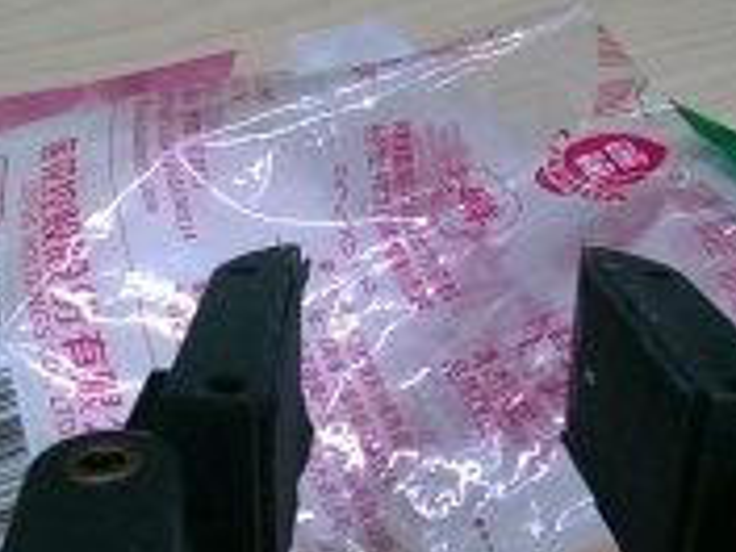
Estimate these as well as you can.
Q1. What distance separates the surface at (81, 227) from the camera?
A1. 16.7 centimeters

Q2. What's the distance from my viewpoint to the surface at (399, 537)?
A2. 14.7 centimeters

Q3. Which is nearer to us in this shot, the surface at (382, 541) or the surface at (340, 94)?
A3. the surface at (382, 541)

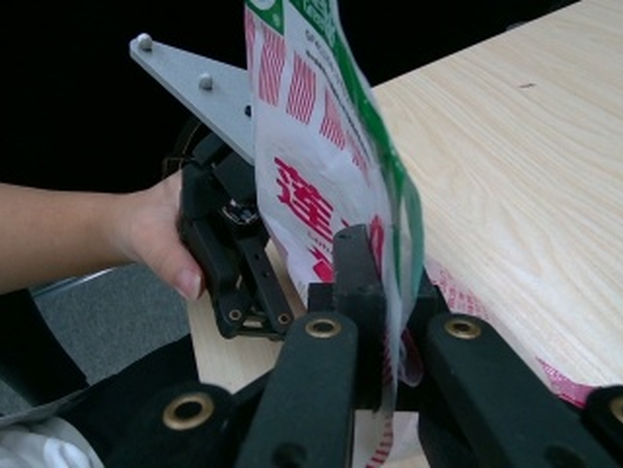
Q4. What distance separates the surface at (493, 88) from the camera?
A4. 42.3 centimeters

Q5. What's the distance from my viewpoint to the surface at (117, 353)?
A5. 112.9 centimeters

Q6. Which is nearer to us in this shot, the surface at (618, 168) or the surface at (528, 100)?
A6. the surface at (618, 168)

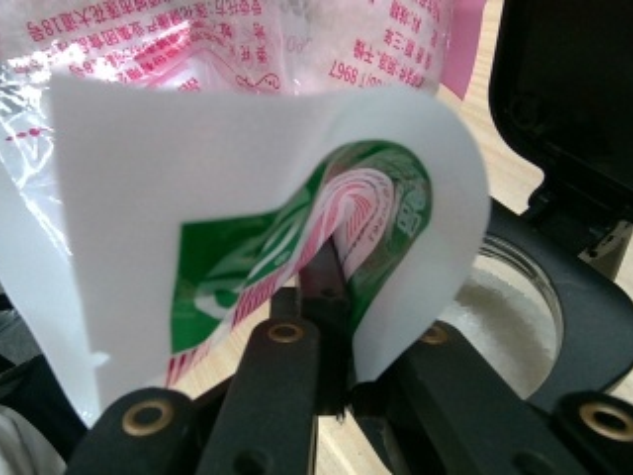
Q7. What distance separates the surface at (592, 422) from the camera?
A7. 5.9 centimeters

Q8. What's the distance from my viewpoint to the surface at (489, 121)?
A8. 25.5 centimeters

Q9. Which is nearer to us in this shot, the surface at (353, 444) or the surface at (285, 349)?
A9. the surface at (285, 349)

